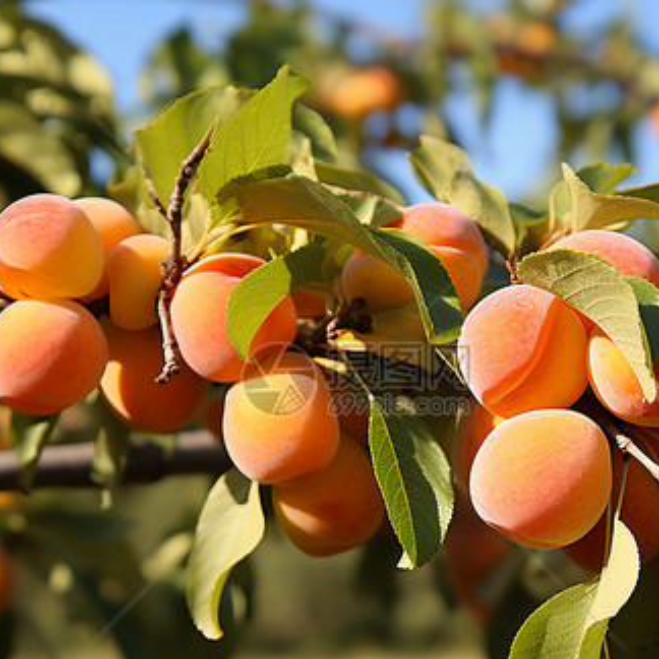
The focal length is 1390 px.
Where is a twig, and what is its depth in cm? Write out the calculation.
Location: (175, 255)
Opposite edges: (159, 381), (210, 127)
Apparent size = sqrt((210 - 159)^2 + (381 - 127)^2) = 259 px
Physical size: about 9.2 cm
Depth = focal length * physical size / apparent size = 1390 * 9.2 / 259 = 49.4 cm
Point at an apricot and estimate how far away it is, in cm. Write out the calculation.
Location: (542, 476)
Opposite edges: (485, 519), (603, 434)
Apparent size = sqrt((603 - 485)^2 + (519 - 434)^2) = 145 px
Physical size: about 4.7 cm
Depth = focal length * physical size / apparent size = 1390 * 4.7 / 145 = 45.1 cm
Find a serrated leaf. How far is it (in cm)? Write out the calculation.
Location: (356, 234)
Opposite edges: (234, 180), (462, 314)
Apparent size = sqrt((462 - 234)^2 + (314 - 180)^2) = 264 px
Physical size: about 8.6 cm
Depth = focal length * physical size / apparent size = 1390 * 8.6 / 264 = 45.3 cm
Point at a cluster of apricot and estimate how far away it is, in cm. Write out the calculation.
Location: (556, 413)
Opposite edges: (568, 552), (601, 230)
Apparent size = sqrt((601 - 568)^2 + (552 - 230)^2) = 324 px
Physical size: about 10.6 cm
Depth = focal length * physical size / apparent size = 1390 * 10.6 / 324 = 45.5 cm
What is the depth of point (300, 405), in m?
0.48
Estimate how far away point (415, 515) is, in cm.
45.1
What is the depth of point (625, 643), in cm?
49.6
